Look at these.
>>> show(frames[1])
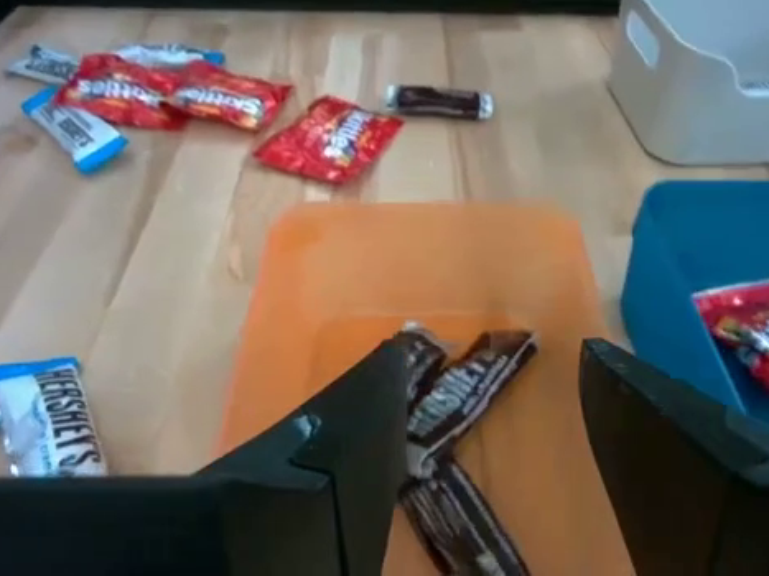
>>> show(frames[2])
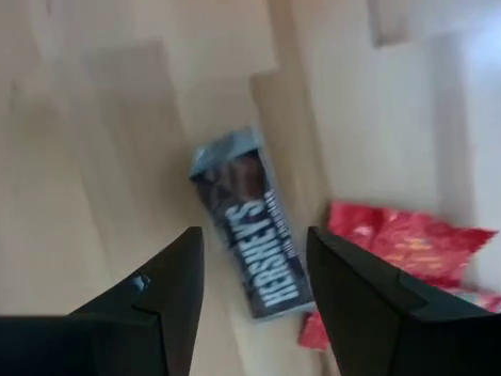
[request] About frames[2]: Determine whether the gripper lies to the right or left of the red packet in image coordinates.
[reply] left
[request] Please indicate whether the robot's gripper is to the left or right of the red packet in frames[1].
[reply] right
